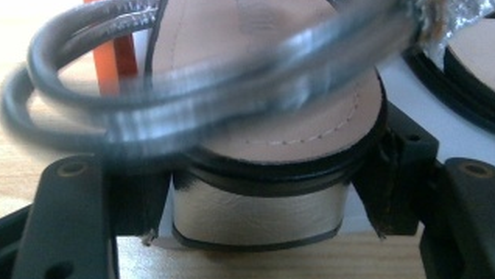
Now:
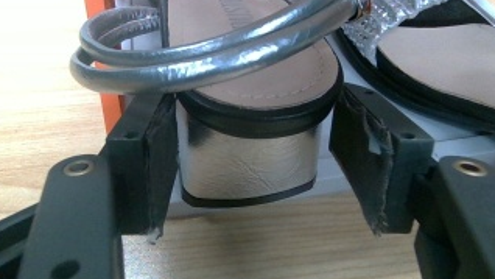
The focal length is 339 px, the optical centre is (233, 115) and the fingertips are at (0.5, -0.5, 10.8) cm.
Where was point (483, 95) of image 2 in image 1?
out of view
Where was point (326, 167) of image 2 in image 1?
[355, 206]
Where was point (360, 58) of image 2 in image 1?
[423, 59]
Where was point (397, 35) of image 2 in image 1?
[479, 31]
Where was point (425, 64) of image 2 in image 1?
out of view
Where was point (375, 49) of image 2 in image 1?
[445, 49]
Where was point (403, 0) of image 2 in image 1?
out of view
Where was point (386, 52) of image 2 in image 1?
[457, 55]
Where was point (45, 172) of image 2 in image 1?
[40, 175]
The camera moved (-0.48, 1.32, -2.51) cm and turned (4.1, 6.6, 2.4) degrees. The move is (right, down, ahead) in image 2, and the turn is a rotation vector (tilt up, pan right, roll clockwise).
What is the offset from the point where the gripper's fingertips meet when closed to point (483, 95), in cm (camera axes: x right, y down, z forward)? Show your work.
In image 1: out of view, so can't triangulate
Depth by eye ≈ 14.6 cm
Right of the camera = (x − centre x) × depth ÷ focal length = (483 − 233) × 14.6 ÷ 339 = 10.8 cm
Down from the camera = (y − centre y) × depth ÷ focal length = (95 − 115) × 14.6 ÷ 339 = -0.9 cm
Offset = (right, down, depth) − fingertips = (10.8, -0.9, 14.6) − (0.5, -0.5, 10.8) = (10.3, -0.4, 3.8) cm
Between the fingers? no
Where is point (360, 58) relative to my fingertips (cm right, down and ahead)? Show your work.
In image 1: (423, 59)
Lens distortion: small
Without the rotation = (423, 59) rotated by (-4.1, -6.6, -2.4) degrees = (371, 79)
Shift in y = 79 − 58 = 21 px
Pixels from centre = 79 − 115 = -36 px
Depth = (focal length × move down − pixels from centre × move ahead) ÷ shift = (339 × 1.32 − (-36) × (-2.51)) ÷ 21 = (447.48 − 90.36) ÷ 21 = 357.12 ÷ 21 = 17.0 cm
Right of the camera = (x − centre x) × depth ÷ focal length = (360 − 233) × 17.0 ÷ 339 = 6.4 cm
Down from the camera = (y − centre y) × depth ÷ focal length = (58 − 115) × 17.0 ÷ 339 = -2.9 cm
Offset = (right, down, depth) − fingertips = (6.4, -2.9, 17.0) − (0.5, -0.5, 10.8) = (5.9, -2.4, 6.2) cm
Between the fingers? no
